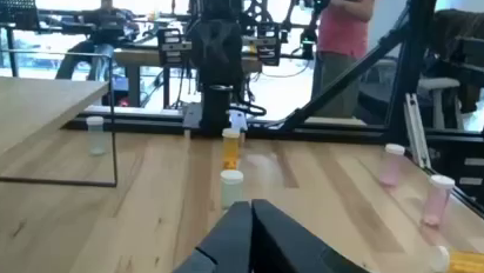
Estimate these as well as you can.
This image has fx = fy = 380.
The small orange bottle at (470, 264): still ahead of the fingertips after they advance 4 inches in the direction they face? True or false? -> true
The small pink bottle at (441, 182): still ahead of the fingertips after they advance 7 inches in the direction they face? True or false? -> true
The gripper needs to line up with the small orange bottle at (470, 264); what side-to-side move does that take? -> 9.9 inches right to line up with the small orange bottle at (470, 264).
How much left-right adjustment before the fingers are lined up with the small pink bottle at (441, 182)? -> Approximately 10.5 inches right.
